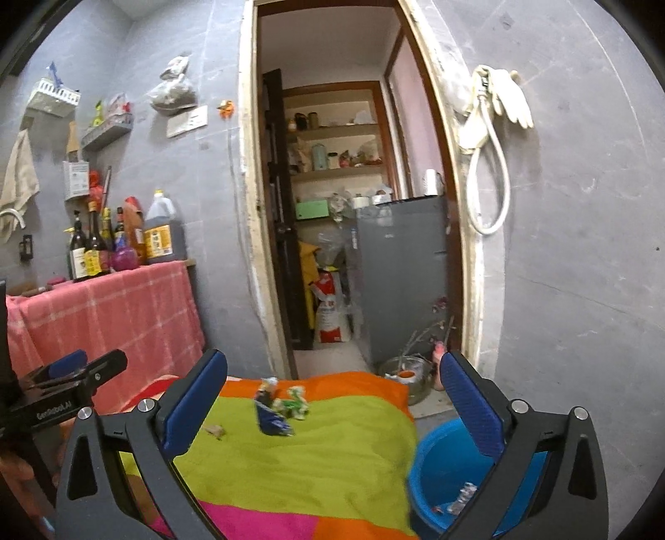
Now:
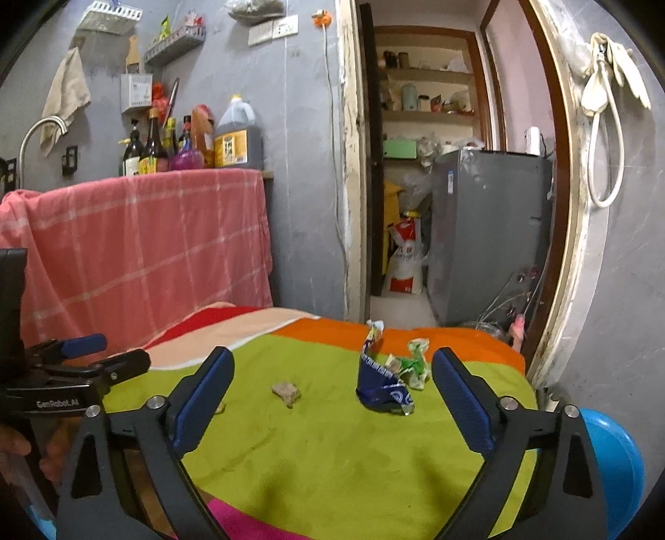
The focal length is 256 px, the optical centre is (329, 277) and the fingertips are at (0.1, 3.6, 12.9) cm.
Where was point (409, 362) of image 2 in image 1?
[289, 402]
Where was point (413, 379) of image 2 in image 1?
[294, 413]
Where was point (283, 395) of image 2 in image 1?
[213, 432]
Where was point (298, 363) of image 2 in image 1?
[222, 411]
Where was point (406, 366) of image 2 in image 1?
[287, 405]
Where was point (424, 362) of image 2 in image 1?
[303, 401]
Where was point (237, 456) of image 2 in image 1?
[189, 469]
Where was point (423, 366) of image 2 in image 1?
[301, 404]
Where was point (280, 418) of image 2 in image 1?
[213, 445]
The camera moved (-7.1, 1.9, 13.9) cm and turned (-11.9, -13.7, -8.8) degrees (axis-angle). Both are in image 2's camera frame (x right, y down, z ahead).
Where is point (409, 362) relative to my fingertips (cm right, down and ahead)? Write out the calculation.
In image 1: (289, 402)
Lens distortion: too large to triangulate
Depth ≈ 23.0 cm
Right of the camera ≈ 7.7 cm
Down from the camera ≈ 8.3 cm
Offset = (right, down, depth) − fingertips = (7.7, 8.3, 23.0) − (0.1, 3.6, 12.9) = (7.6, 4.7, 10.1) cm
Between the fingers? no
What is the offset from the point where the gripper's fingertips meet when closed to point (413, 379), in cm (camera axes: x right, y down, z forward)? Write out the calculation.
In image 1: (294, 413)
Lens distortion: too large to triangulate
Depth ≈ 22.6 cm
Right of the camera ≈ 8.2 cm
Down from the camera ≈ 10.0 cm
Offset = (right, down, depth) − fingertips = (8.2, 10.0, 22.6) − (0.1, 3.6, 12.9) = (8.1, 6.4, 9.7) cm
Between the fingers? no
